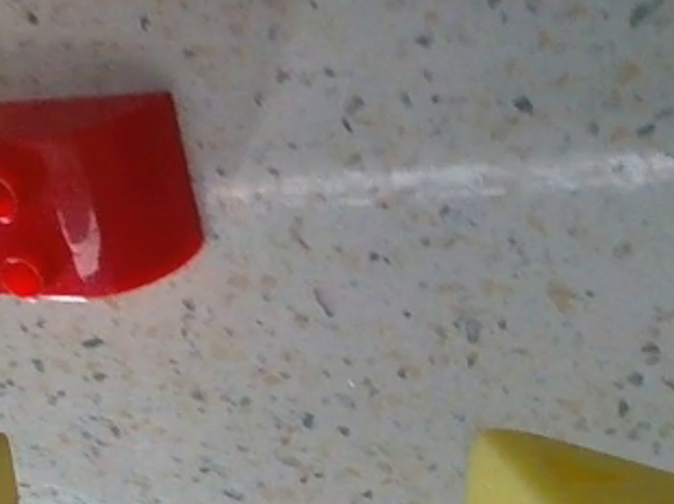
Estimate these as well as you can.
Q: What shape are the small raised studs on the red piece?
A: The studs are round.
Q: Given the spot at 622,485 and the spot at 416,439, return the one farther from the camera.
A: It would be the spot at 416,439.
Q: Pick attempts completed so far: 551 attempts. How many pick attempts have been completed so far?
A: So far, 551 attempts have been completed.
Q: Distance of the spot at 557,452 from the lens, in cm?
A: Maybe 8.8 centimeters.
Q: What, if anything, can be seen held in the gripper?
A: Nothing
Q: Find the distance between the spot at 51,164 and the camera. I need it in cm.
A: About 13.5 centimeters.
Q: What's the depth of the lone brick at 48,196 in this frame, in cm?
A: About 13.8 centimeters from the camera.
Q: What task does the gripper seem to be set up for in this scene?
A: It seems to be about reaching for or handling a red toy brick on a speckled surface.
